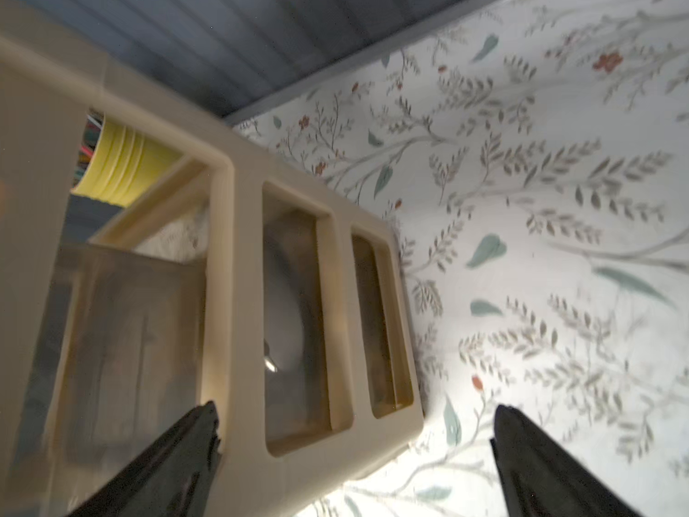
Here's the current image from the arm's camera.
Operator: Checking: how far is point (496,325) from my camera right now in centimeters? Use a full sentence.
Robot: The z-distance from the camera to point (496,325) is 21.1 cm.
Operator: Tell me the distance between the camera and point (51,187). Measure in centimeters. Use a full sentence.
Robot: The picture puts point (51,187) at a depth of 10.3 cm.
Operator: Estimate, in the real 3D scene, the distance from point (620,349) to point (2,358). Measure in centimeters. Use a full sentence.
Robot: Point (620,349) and point (2,358) sit about 26.3 cm from each other.
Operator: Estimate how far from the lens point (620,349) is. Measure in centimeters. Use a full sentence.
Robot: Seen from the camera, point (620,349) lies at a depth of 17.0 cm.
